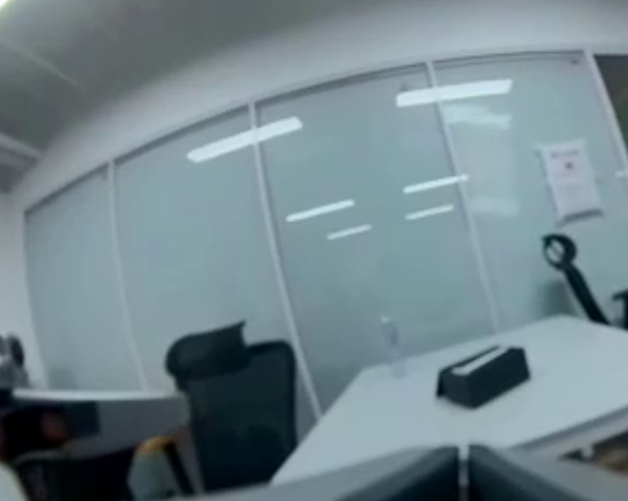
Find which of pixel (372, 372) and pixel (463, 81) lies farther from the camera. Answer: pixel (463, 81)
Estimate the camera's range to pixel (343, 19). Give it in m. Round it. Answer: 2.1
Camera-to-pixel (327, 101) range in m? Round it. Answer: 2.0
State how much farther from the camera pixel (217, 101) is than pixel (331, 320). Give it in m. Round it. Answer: 0.5
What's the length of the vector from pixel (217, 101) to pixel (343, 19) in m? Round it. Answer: 1.0
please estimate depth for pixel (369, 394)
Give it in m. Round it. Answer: 1.1
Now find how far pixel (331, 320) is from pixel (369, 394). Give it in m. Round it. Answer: 0.8
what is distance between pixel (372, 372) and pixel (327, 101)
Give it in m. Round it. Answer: 1.6
